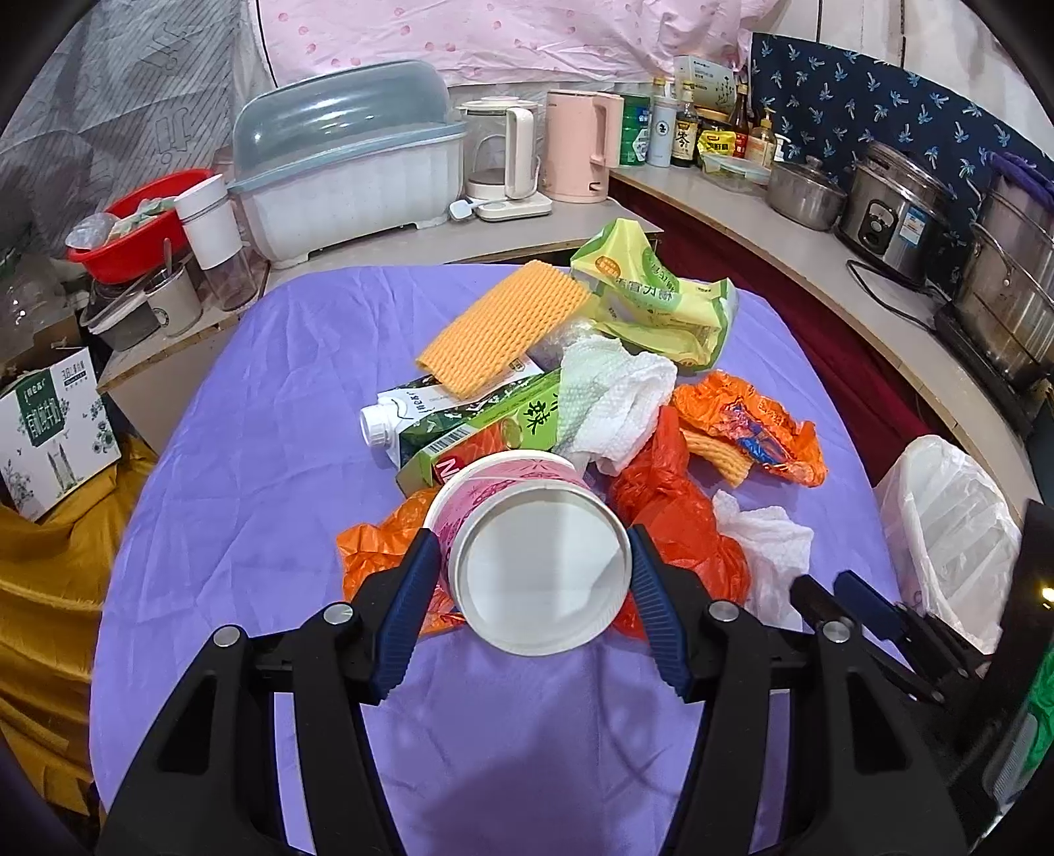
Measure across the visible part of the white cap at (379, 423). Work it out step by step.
True size ≈ 2.9 cm
Endpoints: (379, 403), (379, 446)
Apparent size = 446 - 403 = 43 px
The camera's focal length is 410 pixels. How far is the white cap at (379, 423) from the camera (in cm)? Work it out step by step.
Depth = focal length · true size / apparent size = 410 · 2.9 / 43 = 27.7 cm
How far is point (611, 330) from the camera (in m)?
0.321
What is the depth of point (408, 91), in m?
0.473
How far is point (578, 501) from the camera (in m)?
0.111
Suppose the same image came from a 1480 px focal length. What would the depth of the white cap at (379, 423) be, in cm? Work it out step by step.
Depth = focal length · true size / apparent size = 1480 · 2.9 / 43 = 99.8 cm
